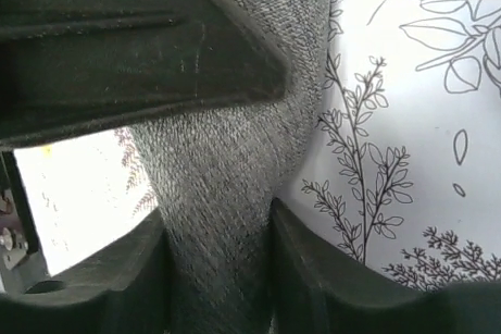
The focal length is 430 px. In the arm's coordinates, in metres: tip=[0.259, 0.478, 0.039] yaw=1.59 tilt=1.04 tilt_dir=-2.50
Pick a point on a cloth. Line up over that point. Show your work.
Cloth: pixel (217, 163)
Going straight down, the gripper lands at: (256, 199)
Error right in the image: about 0.019 m, after correcting for the viewing angle (in raw pixels, the point is left of the landing spot)
Error up in the image: about 0.019 m
Image right, in the arm's axes = (cos(yaw), sin(yaw)) = (cos(1.59), sin(1.59)) = (-0.019, 1.000)
Image up, in the arm's axes = (-sin(yaw), cos(yaw)) = (-1.000, -0.019)
Move = error right * image right + error up * image up = 0.019 * (-0.019, 1.000) + 0.019 * (-1.000, -0.019) = (-0.019, 0.019) m
Goal = tip + move = (0.259, 0.478) + (-0.019, 0.019) = (0.240, 0.497) m
Distance to move = sqrt((-0.019)^2 + 0.019^2) = 0.027 m
Lined up before the move (within 0.02 m)? 0.027 >= 0.02, so no
